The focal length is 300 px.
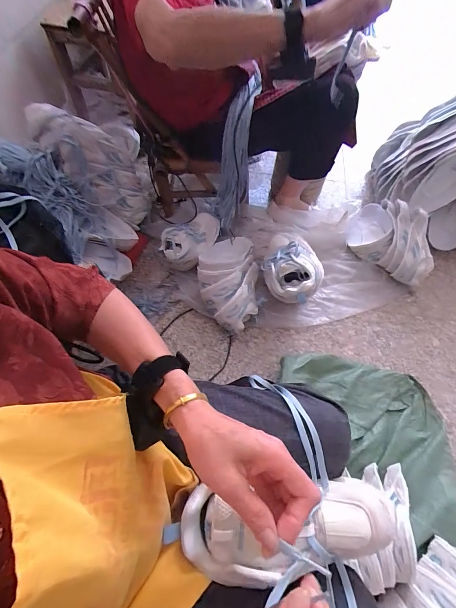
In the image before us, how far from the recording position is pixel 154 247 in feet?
3.509

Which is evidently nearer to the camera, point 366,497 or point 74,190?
point 366,497

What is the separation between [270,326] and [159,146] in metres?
0.627

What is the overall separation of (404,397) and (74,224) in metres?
1.061

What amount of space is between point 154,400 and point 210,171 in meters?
0.819

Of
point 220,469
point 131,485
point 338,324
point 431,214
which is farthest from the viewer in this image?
point 431,214

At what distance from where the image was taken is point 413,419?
83.1cm

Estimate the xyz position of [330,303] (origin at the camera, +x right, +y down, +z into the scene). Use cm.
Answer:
(33.8, -0.1, 100.2)

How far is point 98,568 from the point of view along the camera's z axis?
0.695ft

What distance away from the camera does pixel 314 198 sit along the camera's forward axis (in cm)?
118.5

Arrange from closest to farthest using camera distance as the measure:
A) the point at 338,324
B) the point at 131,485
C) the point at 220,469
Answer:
the point at 220,469 → the point at 131,485 → the point at 338,324

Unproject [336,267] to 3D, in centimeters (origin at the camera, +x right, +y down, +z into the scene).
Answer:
(38.2, -12.7, 106.6)

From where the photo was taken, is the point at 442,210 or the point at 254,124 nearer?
the point at 254,124

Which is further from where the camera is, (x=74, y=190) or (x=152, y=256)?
(x=152, y=256)

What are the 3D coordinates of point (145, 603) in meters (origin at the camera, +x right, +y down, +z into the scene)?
(-0.083, 0.301, 0.305)

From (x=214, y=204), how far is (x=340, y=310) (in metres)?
0.599

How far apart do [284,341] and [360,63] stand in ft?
2.693

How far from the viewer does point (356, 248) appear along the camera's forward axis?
106.1 centimetres

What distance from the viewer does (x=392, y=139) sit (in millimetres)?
1178

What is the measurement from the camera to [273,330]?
0.957 meters

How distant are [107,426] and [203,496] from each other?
0.168 m

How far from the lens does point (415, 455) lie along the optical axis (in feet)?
2.587

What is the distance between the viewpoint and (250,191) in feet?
4.243
